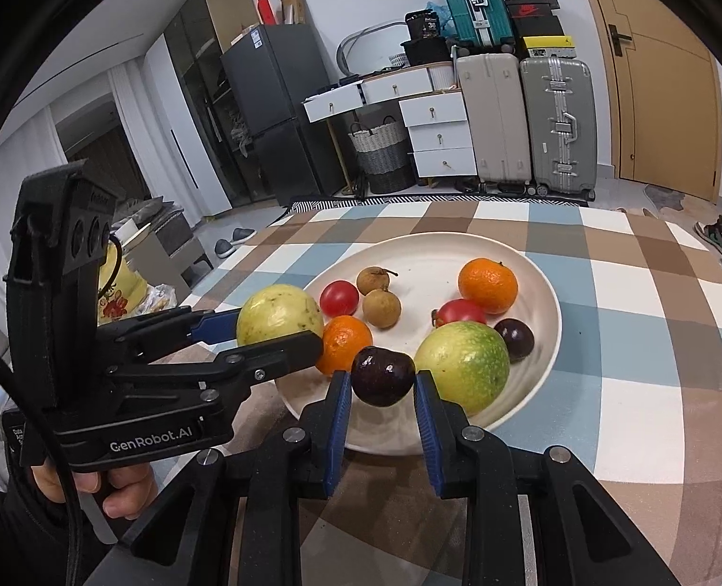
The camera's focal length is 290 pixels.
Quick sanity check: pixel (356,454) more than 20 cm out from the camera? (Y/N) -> N
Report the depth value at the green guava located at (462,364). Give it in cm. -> 11.9 cm
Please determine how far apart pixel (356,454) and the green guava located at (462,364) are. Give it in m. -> 0.083 m
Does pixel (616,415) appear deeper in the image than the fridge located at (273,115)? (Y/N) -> N
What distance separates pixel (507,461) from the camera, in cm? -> 5.9 cm
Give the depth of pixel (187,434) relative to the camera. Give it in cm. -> 7.8 cm
